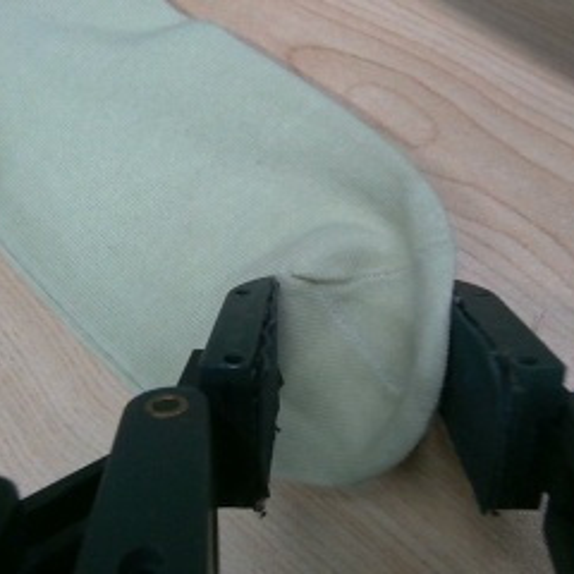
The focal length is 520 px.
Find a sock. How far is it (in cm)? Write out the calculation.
Position in the image: (163, 175)
Edge pixels: (57, 310), (255, 52)
Span in pixels = sqrt((255 - 57)^2 + (310 - 52)^2) = 325 px
Actual span ≈ 7.5 cm
Depth = focal length * actual span / span in pixels = 520 * 7.5 / 325 = 12.0 cm
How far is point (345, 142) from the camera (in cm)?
11.0
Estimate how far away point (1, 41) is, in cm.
13.7
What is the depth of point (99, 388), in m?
0.114
